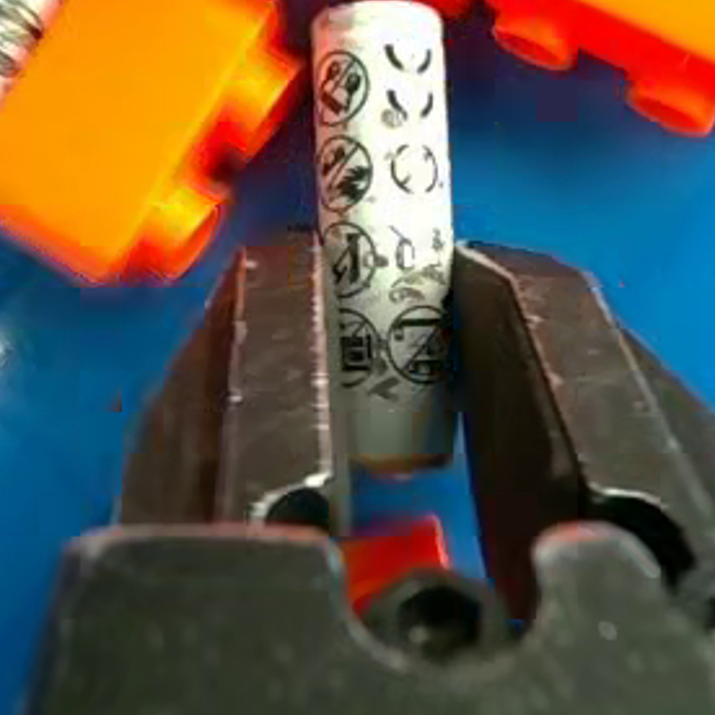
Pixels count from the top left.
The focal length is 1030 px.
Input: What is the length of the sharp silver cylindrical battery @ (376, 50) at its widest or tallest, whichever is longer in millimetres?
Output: Around 46 millimetres long.
